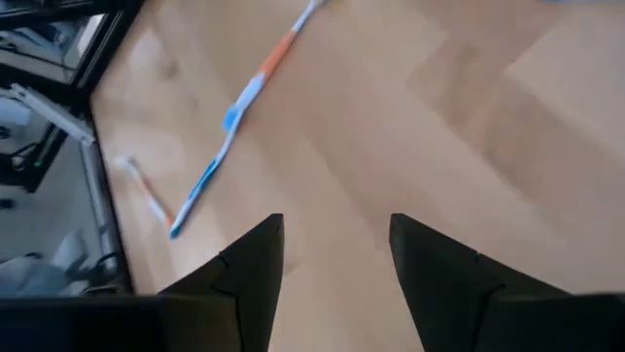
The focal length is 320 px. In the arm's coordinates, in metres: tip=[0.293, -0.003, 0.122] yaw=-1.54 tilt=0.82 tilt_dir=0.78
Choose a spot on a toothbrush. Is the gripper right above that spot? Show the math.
Toothbrush: at (235, 112)
Where the gripper would land: (442, 233)
Offset right in the image ≈ -0.196 m
Offset up in the image ≈ 0.129 m
Image right, in the arm's axes = (cos(yaw), sin(yaw)) = (cos(-1.54), sin(-1.54)) = (0.031, -1.000)
Image up, in the arm's axes = (-sin(yaw), cos(yaw)) = (1.000, 0.031)
Move = offset right × image right + offset up × image up = -0.196 × (0.031, -1.000) + 0.129 × (1.000, 0.031) = (0.123, 0.200) m
Target = tip + move = (0.293, -0.003) + (0.123, 0.200) = (0.416, 0.197) m
Length of the move = √(0.123² + 0.200²) = 0.235 m
Lined up (within 0.02 m)? 0.235 ≥ 0.02, so no
